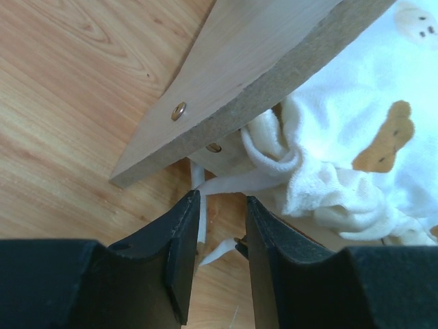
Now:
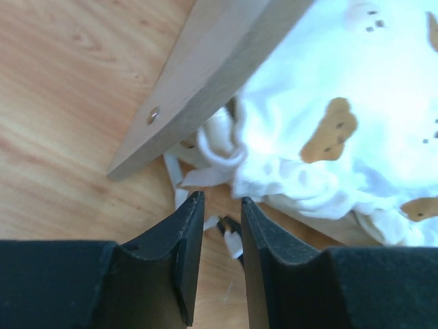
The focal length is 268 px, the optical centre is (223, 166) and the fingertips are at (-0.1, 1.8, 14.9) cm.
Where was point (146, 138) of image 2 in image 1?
[172, 136]
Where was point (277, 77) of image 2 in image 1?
[332, 75]
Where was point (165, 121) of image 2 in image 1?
[203, 116]
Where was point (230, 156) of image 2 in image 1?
[280, 159]
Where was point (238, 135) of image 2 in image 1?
[292, 136]
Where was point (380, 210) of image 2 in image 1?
[412, 231]
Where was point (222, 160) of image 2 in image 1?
[272, 163]
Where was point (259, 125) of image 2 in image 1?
[315, 127]
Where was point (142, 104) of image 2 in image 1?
[152, 105]
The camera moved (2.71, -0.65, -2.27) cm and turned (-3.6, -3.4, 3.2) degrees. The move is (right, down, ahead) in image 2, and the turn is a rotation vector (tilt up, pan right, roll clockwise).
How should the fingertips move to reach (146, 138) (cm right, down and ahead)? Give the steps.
In image 1: (172, 136)
Lens distortion: small
Without the rotation = (172, 136) rotated by (3.6, 3.4, -3.2) degrees = (186, 122)
Parallax in x = 186 − 146 = 40 px
Pixels from centre = 186 − 223 = -37 px
Depth = (focal length × move right − pixels from centre × move ahead) / parallax = (268 × 2.71 − (-37) × (-2.27)) / 40 = (726.28 − 83.99) / 40 = 642.29 / 40 = 16.1 cm
Right of the camera = (x − centre x) × depth / focal length = (146 − 223) × 16.1 / 268 = -4.6 cm
Down from the camera = (y − centre y) × depth / focal length = (138 − 166) × 16.1 / 268 = -1.7 cm
From the fingertips = (right, down, depth) − fingertips = (-4.6, -1.7, 16.1) − (-0.1, 1.8, 14.9) = (-4.5, -3.5, 1.2) cm
Between the fingers? no
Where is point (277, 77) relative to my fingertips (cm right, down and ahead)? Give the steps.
In image 1: (332, 75)
Lens distortion: small
Without the rotation = (332, 75) rotated by (3.6, 3.4, -3.2) degrees = (348, 46)
Parallax in x = 348 − 277 = 71 px
Pixels from centre = 348 − 223 = 125 px
Depth = (focal length × move right − pixels from centre × move ahead) / parallax = (268 × 2.71 − 125 × (-2.27)) / 71 = (726.28 − (-283.75)) / 71 = 1010.03 / 71 = 14.2 cm
Right of the camera = (x − centre x) × depth / focal length = (277 − 223) × 14.2 / 268 = 2.9 cm
Down from the camera = (y − centre y) × depth / focal length = (77 − 166) × 14.2 / 268 = -4.7 cm
From the fingertips = (right, down, depth) − fingertips = (2.9, -4.7, 14.2) − (-0.1, 1.8, 14.9) = (3.0, -6.5, -0.7) cm
Between the fingers? no
